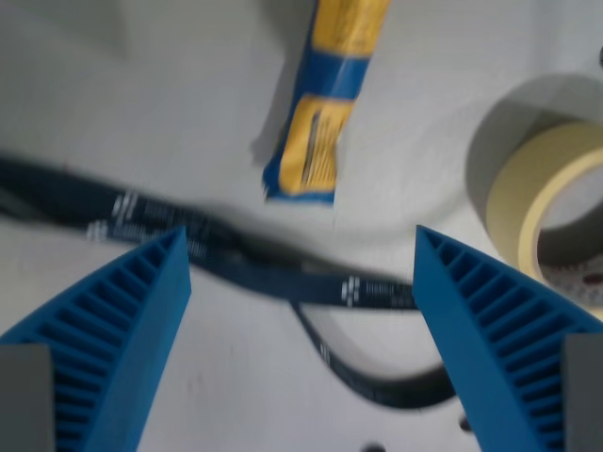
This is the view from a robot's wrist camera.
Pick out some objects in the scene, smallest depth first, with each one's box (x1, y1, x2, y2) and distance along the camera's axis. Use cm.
- blue yellow snack wrapper: [263, 0, 391, 203]; 25.7 cm
- beige masking tape roll: [486, 123, 603, 315]; 28.9 cm
- black lanyard strap: [0, 158, 455, 409]; 31.3 cm

